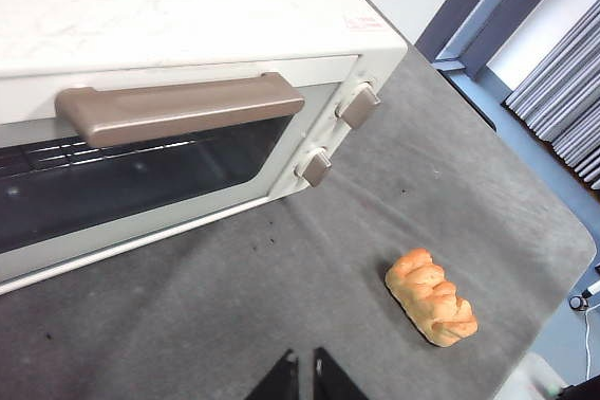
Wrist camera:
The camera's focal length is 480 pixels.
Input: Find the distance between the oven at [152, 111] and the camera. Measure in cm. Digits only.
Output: 21.5
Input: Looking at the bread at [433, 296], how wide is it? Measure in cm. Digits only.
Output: 5.9
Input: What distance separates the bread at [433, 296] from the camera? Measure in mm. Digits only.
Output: 483
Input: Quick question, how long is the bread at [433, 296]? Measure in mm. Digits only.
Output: 103
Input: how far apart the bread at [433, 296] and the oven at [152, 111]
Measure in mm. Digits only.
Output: 350
